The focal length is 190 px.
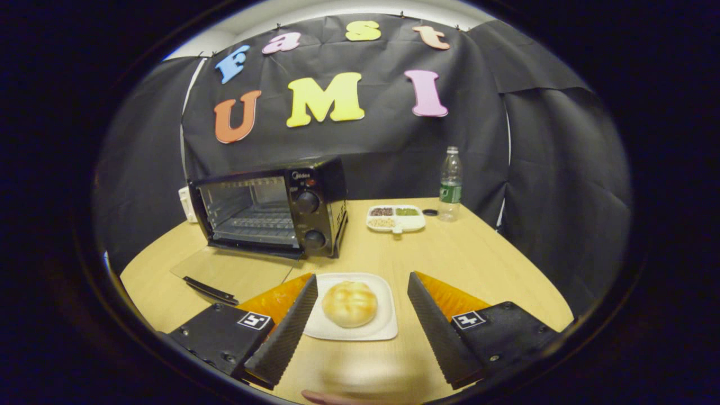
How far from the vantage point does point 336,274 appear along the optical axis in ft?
0.95

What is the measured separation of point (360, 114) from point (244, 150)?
1.880 ft

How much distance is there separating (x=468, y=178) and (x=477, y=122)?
1.087ft

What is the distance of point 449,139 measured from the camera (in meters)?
0.72

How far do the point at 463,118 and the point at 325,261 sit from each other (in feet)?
2.93

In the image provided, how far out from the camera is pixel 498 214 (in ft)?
2.62

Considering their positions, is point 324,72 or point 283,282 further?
point 324,72

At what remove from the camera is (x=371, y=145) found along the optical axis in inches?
28.82

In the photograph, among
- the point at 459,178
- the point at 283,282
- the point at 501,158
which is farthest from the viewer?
the point at 501,158

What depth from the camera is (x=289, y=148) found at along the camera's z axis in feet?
2.35

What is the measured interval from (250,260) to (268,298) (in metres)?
0.30

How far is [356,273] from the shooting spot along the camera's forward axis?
0.29 m

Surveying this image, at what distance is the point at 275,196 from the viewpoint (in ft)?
1.77

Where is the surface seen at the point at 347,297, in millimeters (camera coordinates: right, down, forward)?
(-16, 128, 198)

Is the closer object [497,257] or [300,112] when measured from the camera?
[497,257]

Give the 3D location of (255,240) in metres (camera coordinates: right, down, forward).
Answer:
(-0.243, 0.089, 0.358)

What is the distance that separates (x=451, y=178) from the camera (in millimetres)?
434
